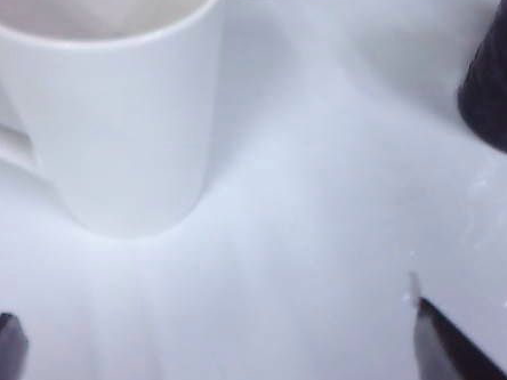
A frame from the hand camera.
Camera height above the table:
8.7 inches.
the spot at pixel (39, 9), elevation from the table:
3.5 inches.
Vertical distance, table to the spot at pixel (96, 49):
4.7 inches.
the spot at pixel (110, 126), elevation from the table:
3.3 inches.
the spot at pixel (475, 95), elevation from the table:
0.7 inches.
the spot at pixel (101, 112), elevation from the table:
3.7 inches.
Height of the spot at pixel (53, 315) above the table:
0.0 inches.
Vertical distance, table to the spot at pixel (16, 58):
4.4 inches.
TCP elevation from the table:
4.9 inches.
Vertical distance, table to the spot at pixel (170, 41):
4.6 inches.
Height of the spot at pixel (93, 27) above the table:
2.8 inches.
